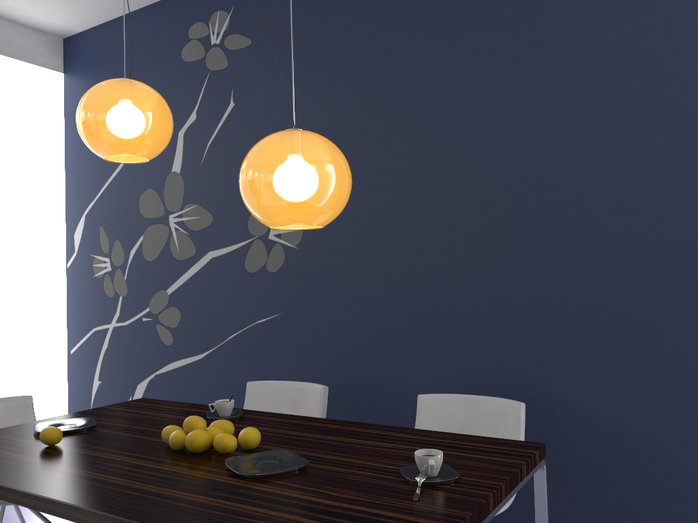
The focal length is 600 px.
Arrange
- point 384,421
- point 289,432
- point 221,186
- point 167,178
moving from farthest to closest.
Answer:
point 167,178, point 221,186, point 384,421, point 289,432

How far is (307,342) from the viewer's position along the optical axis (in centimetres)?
376

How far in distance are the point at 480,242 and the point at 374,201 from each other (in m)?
0.69

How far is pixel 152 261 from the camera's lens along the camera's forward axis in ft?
14.9

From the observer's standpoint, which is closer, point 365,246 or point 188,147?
point 365,246

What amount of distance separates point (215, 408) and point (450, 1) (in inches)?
96.0

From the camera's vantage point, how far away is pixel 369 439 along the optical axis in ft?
7.10

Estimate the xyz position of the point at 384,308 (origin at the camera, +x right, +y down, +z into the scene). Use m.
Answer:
(0.20, 0.27, 3.48)

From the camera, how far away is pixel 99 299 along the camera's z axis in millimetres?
4853

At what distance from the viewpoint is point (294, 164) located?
1.75 meters

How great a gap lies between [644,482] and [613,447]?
0.19 m

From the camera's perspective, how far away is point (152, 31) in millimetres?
4565

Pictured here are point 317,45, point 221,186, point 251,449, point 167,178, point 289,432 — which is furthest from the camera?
point 167,178

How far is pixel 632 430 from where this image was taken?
2784 mm

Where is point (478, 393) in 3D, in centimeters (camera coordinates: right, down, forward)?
(68, 70, 317)

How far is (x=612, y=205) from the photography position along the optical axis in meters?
2.84

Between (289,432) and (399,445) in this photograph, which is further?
(289,432)

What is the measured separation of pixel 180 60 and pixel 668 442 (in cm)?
389

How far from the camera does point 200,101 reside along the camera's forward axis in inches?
169

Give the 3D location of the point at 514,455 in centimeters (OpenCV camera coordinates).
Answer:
(53, 62, 191)

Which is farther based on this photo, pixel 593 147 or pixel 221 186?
pixel 221 186

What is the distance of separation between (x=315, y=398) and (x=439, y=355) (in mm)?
713

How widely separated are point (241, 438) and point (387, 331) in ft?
5.10
